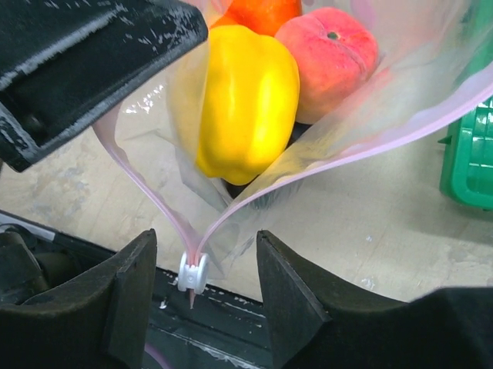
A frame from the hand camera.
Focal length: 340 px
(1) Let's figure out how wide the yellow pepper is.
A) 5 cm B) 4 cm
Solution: A
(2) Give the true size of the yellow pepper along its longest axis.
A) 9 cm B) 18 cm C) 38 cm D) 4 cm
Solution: A
